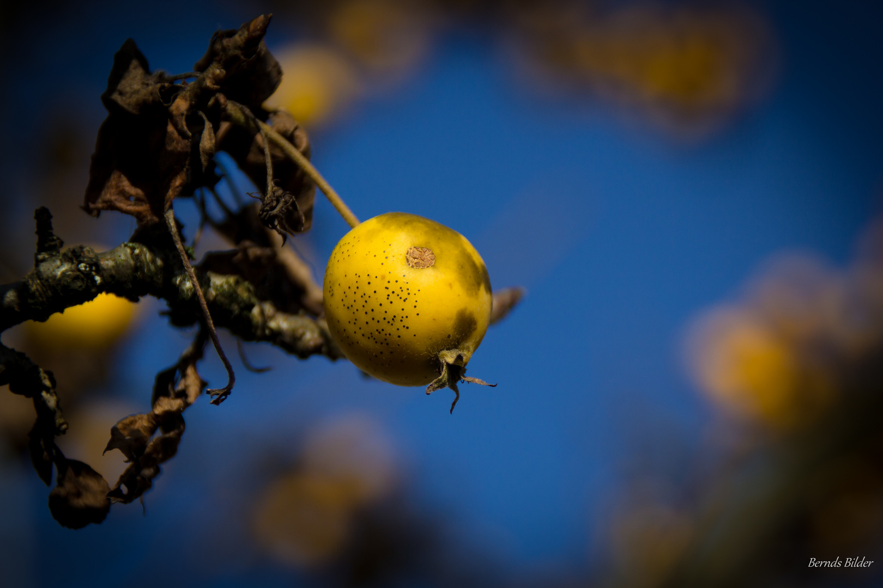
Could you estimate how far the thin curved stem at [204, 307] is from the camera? roughly 0.091 m
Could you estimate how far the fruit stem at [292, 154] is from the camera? roughly 0.102 m
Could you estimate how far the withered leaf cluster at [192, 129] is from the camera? roughly 0.095 m
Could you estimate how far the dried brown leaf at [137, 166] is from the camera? roughly 0.097 m
